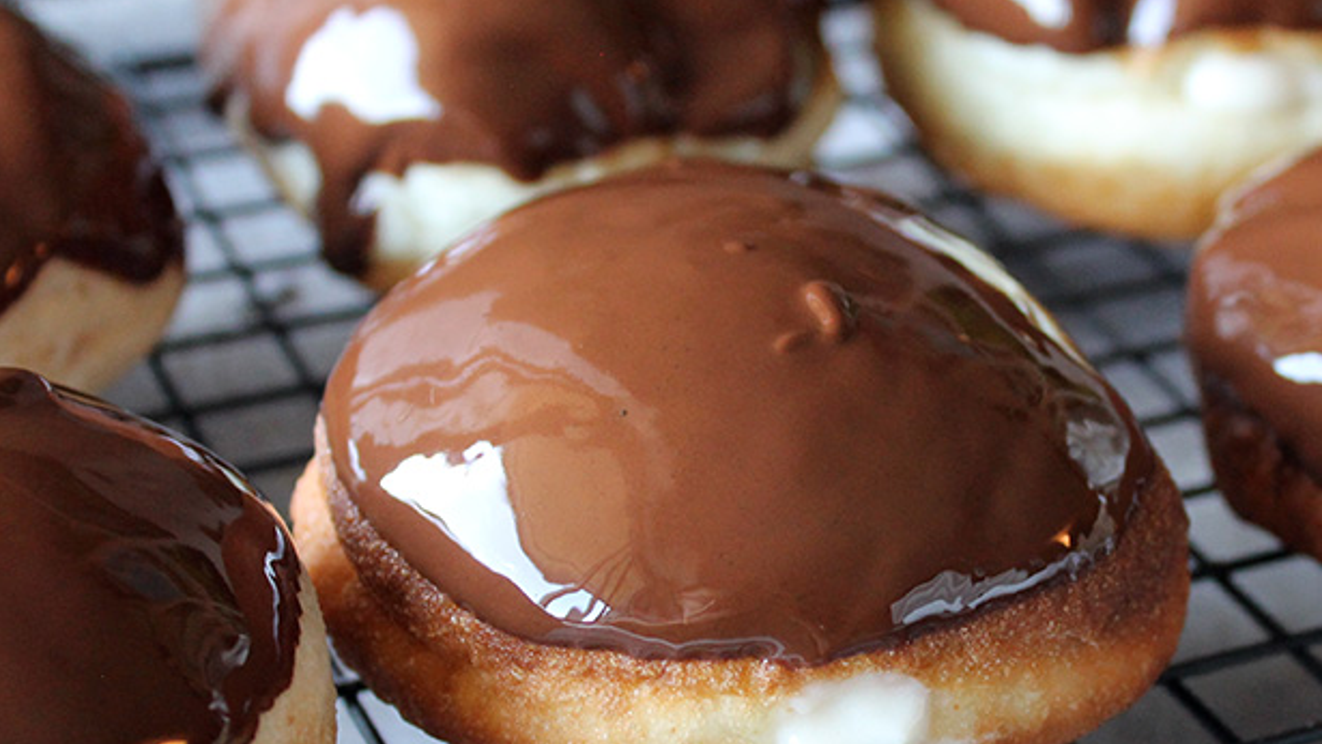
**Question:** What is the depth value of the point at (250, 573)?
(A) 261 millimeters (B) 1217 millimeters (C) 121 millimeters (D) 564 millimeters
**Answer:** A

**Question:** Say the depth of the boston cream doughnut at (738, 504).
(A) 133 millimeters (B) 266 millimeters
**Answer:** B

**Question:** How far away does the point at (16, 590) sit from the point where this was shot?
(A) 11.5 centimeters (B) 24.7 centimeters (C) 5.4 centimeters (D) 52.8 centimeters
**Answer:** B

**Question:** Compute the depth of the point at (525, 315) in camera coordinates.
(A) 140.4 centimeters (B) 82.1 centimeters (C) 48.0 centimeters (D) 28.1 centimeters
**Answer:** D

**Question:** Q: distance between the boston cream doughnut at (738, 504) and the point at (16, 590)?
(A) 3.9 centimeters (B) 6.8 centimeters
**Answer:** B

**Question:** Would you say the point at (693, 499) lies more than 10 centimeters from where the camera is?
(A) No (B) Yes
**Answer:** B

